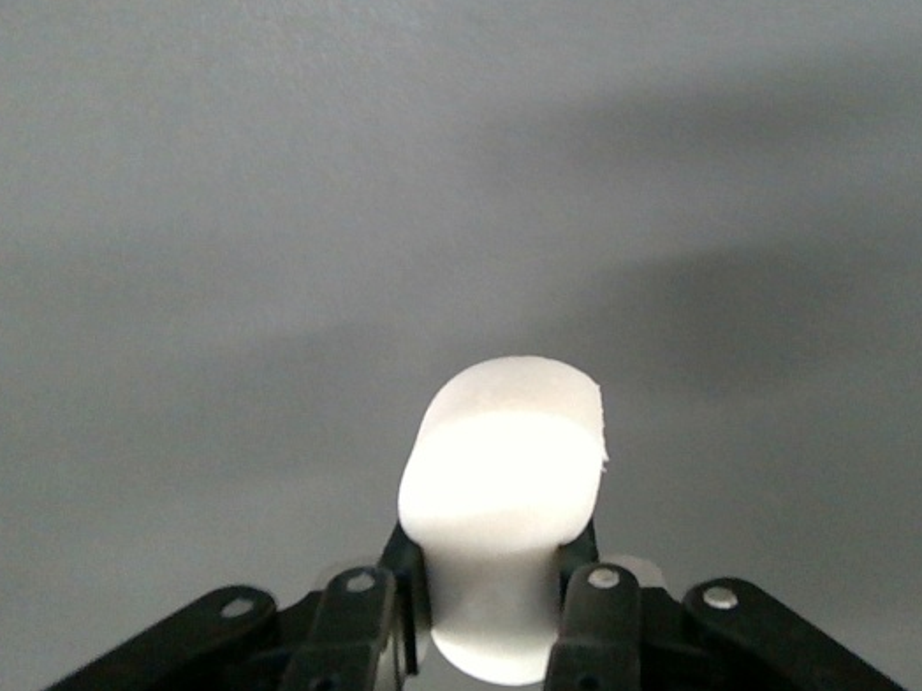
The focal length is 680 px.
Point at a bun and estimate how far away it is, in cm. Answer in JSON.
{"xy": [500, 494], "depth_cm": 13.1}
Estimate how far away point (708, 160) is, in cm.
26.0
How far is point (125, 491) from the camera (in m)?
0.318
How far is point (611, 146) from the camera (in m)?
0.258
